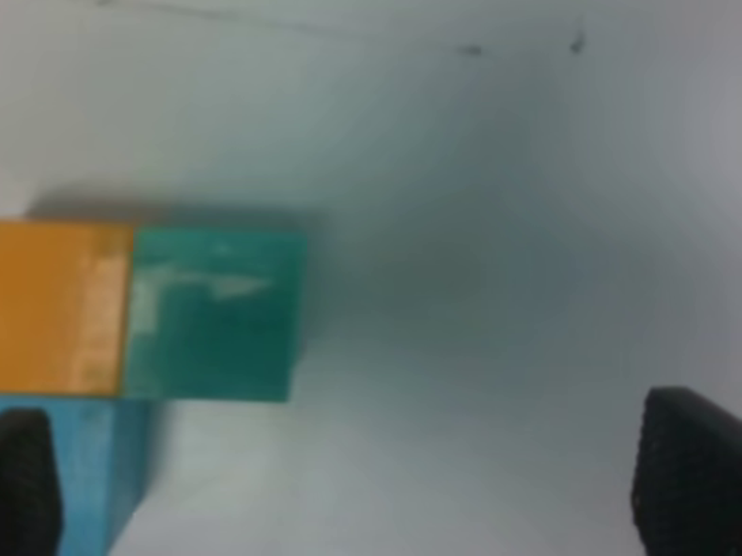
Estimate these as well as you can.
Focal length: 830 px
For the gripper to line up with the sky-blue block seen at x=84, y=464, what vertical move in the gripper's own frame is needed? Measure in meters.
0.052 m down

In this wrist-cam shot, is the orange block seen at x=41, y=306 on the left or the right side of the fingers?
left

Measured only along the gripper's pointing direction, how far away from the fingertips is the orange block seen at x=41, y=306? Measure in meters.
0.075 m

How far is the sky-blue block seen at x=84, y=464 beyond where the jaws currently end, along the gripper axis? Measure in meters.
0.061 m

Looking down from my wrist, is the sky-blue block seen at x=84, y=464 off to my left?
yes

